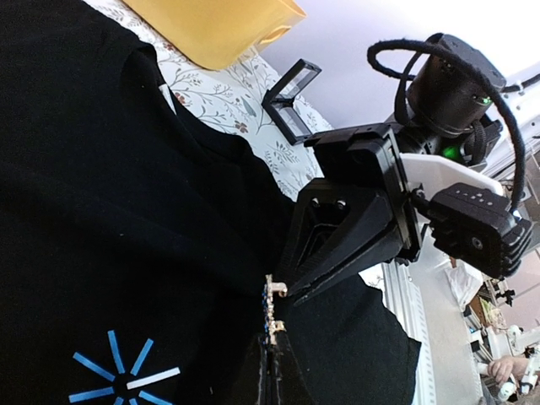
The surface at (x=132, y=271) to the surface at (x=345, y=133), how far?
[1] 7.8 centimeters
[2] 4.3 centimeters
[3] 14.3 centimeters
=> 3
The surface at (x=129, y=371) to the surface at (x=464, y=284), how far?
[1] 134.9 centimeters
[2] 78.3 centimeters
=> 2
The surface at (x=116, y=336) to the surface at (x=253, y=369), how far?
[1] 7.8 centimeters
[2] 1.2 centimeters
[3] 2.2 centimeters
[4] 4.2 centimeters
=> 1
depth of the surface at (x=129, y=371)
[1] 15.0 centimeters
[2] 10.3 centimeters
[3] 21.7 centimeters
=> 2
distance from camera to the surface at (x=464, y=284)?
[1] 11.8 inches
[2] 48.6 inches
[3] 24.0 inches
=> 3
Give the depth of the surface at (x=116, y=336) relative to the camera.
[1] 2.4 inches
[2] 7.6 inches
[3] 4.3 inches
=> 3
